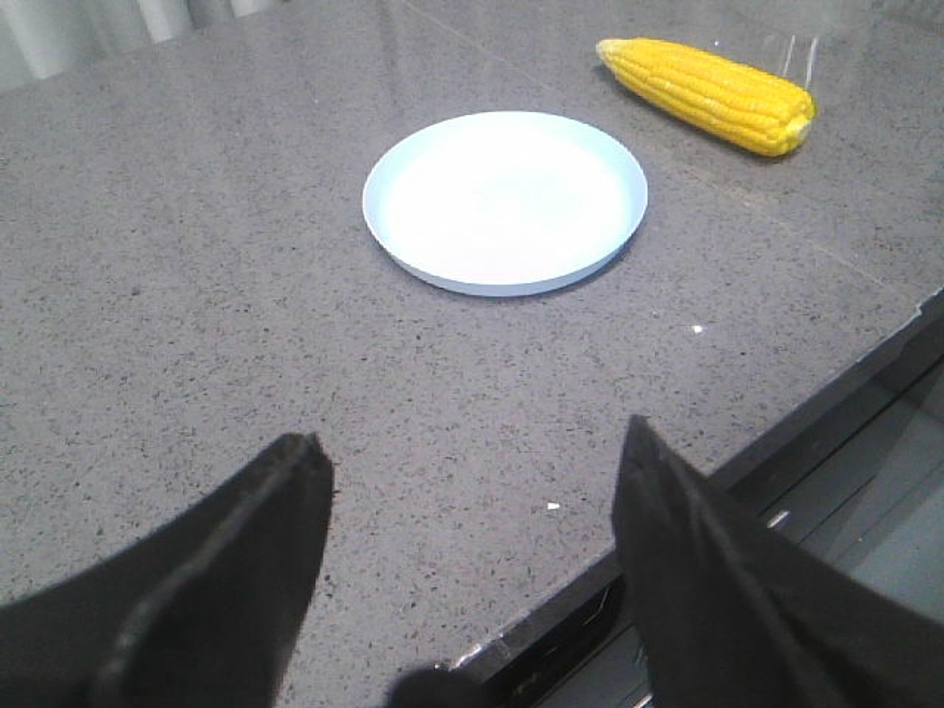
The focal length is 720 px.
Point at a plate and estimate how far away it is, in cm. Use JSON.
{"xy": [506, 202], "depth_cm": 48.4}
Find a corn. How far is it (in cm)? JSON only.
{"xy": [748, 106], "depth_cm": 48.7}
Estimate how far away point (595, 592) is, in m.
0.322
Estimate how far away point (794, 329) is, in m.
0.396
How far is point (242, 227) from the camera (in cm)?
48.6
